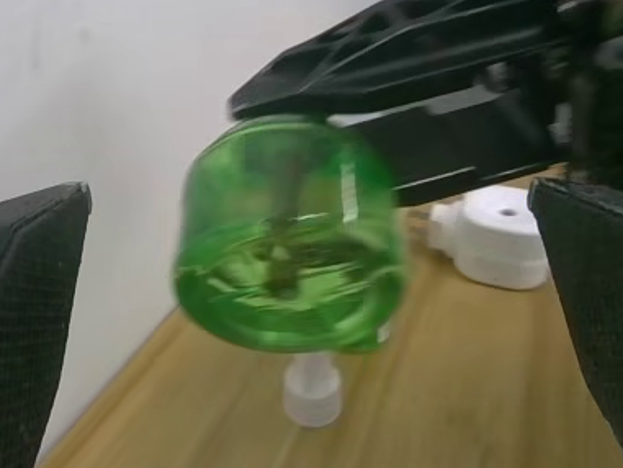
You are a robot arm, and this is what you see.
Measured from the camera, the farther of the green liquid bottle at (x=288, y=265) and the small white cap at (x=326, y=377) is the small white cap.
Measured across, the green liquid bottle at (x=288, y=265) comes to 4.2 cm.
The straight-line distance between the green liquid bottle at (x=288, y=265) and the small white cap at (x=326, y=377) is 20.0 cm.
